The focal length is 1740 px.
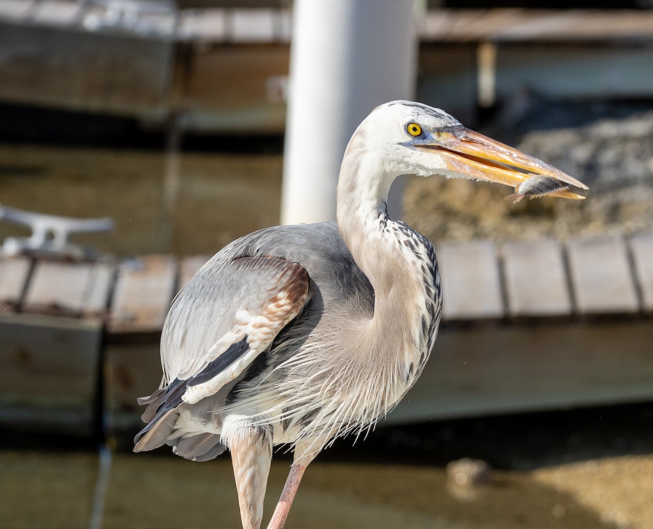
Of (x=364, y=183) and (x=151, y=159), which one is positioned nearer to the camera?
(x=364, y=183)

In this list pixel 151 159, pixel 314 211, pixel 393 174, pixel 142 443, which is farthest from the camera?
pixel 151 159

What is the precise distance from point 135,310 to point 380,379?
10.4 feet

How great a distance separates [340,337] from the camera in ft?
13.9

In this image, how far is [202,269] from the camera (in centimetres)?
493

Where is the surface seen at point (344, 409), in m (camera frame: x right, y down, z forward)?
(0.04, 0.37, 4.37)

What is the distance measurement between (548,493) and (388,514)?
70 centimetres

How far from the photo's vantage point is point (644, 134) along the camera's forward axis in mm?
13156

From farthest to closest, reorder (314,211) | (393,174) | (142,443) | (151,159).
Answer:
(151,159)
(314,211)
(142,443)
(393,174)

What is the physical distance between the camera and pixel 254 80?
15500mm

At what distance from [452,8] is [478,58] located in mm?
6715

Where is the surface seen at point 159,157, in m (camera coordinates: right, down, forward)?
(-1.47, -0.94, 15.31)

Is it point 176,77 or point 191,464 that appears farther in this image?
point 176,77

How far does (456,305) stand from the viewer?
7.32 meters

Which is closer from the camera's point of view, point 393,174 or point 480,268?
point 393,174

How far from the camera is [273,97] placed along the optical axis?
15258mm

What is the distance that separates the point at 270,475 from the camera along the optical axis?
7.69m

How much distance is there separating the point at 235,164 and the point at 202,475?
7.77 m

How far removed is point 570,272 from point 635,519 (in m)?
1.14

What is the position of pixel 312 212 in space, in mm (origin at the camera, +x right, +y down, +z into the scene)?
(-60, -214, 7199)

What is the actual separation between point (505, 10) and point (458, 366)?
35.7 feet

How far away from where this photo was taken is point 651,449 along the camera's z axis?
25.3 feet

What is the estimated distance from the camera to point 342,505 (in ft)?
23.6
